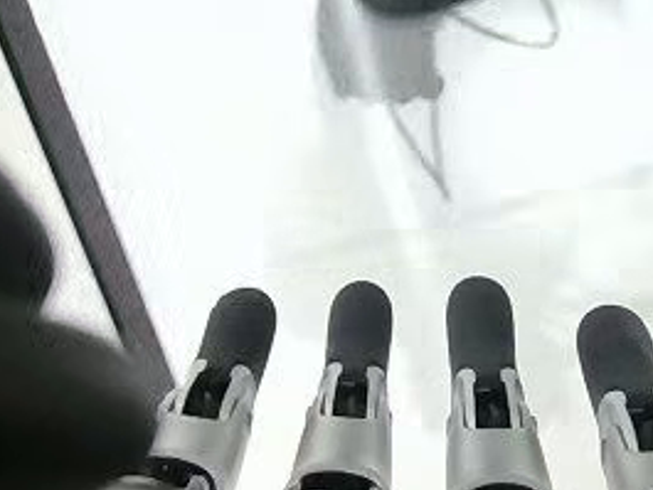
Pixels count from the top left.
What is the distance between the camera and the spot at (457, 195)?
Roughly 56.5cm from the viewpoint.
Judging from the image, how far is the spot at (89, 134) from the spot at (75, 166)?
About 3.4cm.
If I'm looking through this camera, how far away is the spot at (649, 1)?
The camera is 51.6cm from the spot at (649, 1).
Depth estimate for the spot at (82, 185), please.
Its depth is about 59.2cm.
